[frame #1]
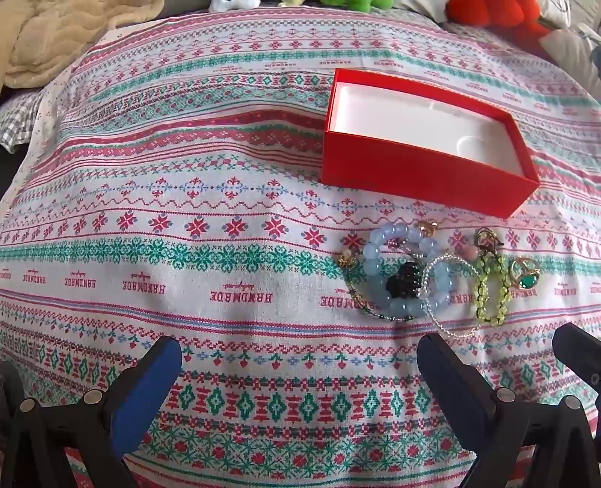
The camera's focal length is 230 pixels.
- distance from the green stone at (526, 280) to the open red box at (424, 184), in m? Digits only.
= 0.132
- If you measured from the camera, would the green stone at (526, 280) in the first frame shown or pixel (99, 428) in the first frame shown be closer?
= pixel (99, 428) in the first frame shown
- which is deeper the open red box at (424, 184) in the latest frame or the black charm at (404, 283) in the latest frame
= open red box
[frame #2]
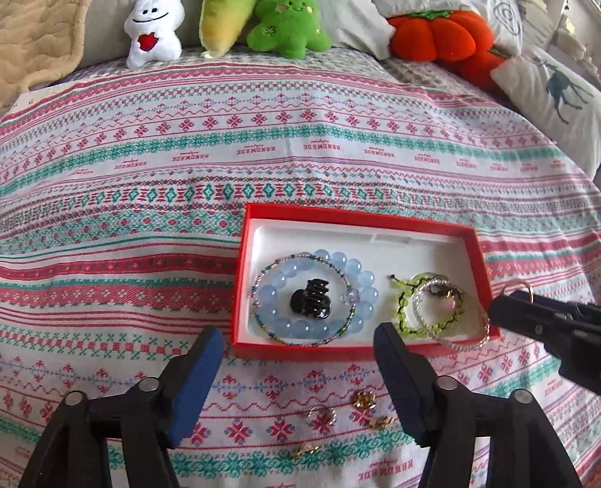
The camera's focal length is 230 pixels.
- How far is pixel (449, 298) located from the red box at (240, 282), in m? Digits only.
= 0.154
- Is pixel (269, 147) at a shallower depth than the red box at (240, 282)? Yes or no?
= No.
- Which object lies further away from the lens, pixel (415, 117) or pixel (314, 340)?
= pixel (415, 117)
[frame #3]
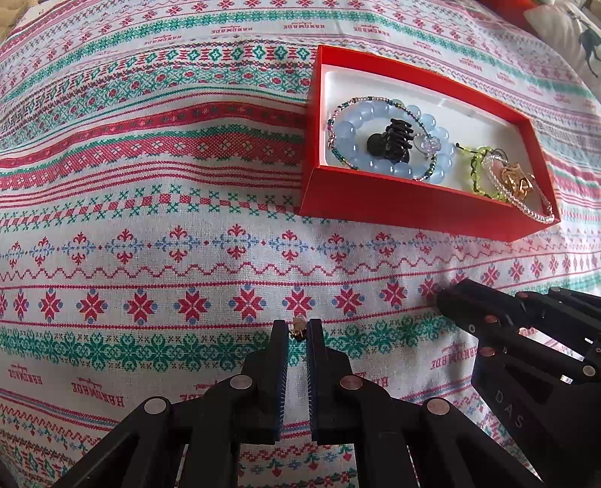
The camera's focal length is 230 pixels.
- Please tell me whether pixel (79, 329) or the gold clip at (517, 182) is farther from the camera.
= gold clip at (517, 182)
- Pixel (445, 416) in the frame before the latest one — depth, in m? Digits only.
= 0.062
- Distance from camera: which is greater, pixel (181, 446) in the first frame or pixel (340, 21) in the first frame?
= pixel (340, 21) in the first frame
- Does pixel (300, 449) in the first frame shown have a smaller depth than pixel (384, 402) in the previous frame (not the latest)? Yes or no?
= Yes.
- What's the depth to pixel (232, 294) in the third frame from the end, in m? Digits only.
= 0.187
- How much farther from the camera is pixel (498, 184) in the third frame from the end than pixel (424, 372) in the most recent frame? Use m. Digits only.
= 0.032
